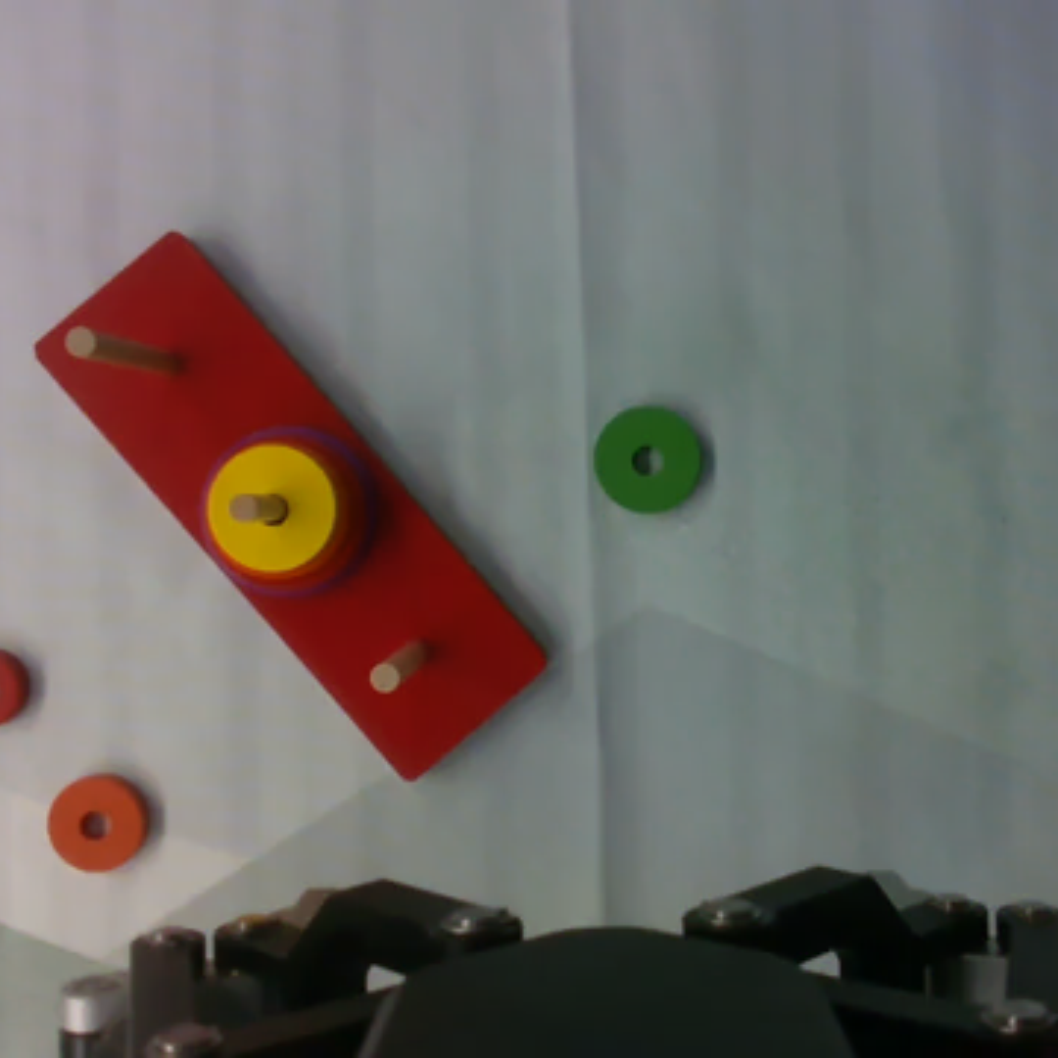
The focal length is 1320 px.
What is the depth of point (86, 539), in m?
0.42
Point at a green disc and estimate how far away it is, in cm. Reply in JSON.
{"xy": [648, 459], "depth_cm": 42.0}
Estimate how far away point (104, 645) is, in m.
0.42
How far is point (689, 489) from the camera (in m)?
0.42
